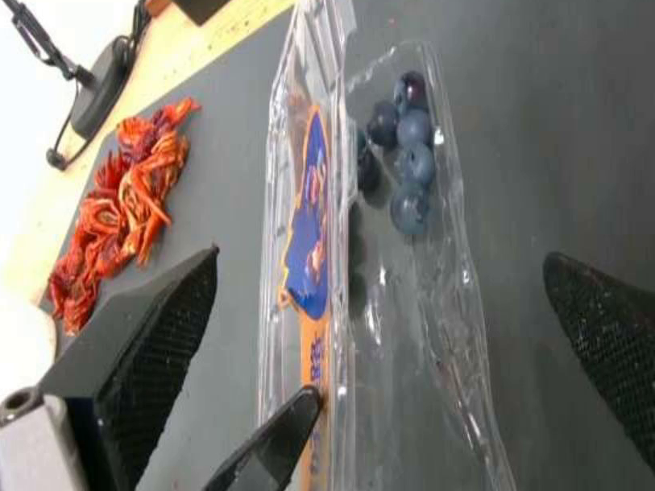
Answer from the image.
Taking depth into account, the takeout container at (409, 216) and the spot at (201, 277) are 0.120 metres apart.
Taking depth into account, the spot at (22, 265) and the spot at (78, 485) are 0.766 metres apart.
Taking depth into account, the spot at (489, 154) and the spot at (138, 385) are 0.163 metres apart.
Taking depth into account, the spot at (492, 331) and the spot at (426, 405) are 0.036 metres apart.
